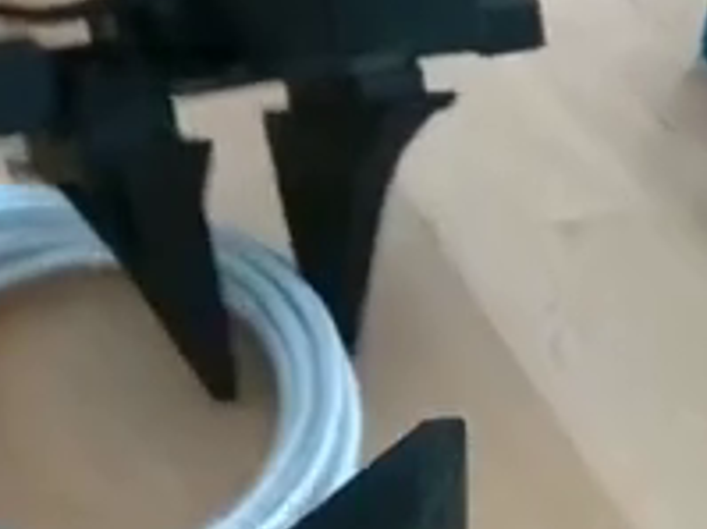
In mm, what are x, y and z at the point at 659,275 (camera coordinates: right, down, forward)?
(106, 4, 387)

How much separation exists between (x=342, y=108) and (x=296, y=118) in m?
0.022

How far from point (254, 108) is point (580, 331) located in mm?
149

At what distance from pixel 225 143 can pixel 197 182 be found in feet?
0.380

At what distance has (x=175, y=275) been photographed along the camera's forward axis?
0.295 metres

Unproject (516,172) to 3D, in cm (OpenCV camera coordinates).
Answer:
(6.1, -3.4, 42.0)

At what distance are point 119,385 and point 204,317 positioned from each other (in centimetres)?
3.1

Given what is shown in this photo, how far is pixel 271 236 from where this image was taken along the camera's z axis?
1.213ft

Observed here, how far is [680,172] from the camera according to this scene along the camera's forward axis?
44.0 cm

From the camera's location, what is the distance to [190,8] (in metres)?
0.278

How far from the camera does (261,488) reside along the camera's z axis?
27.6 cm

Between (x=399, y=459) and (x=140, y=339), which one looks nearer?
(x=399, y=459)

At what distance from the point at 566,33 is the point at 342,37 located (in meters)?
0.283

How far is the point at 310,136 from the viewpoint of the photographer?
12.87 inches

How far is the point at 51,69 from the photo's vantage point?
27.6 cm

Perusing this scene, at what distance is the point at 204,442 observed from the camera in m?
0.301

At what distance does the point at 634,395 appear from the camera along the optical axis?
338 mm

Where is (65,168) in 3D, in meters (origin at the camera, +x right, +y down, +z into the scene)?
(-0.068, -0.023, 0.285)

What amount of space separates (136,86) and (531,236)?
6.34 inches
